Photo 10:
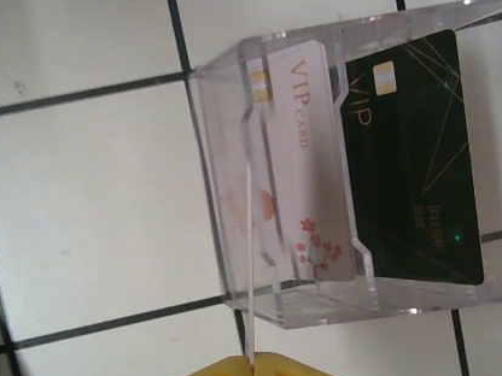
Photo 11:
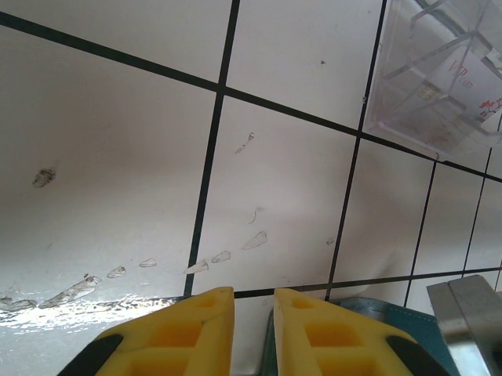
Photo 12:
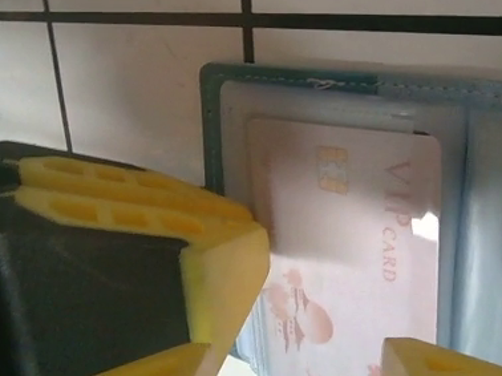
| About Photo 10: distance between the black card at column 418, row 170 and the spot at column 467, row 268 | 3.8 cm |
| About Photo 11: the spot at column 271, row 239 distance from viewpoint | 17.1 cm |
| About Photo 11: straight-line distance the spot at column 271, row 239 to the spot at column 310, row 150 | 5.4 cm |
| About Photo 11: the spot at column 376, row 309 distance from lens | 22.0 cm |
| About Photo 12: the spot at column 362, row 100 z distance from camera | 12.2 cm |
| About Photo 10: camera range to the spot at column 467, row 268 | 16.2 cm |
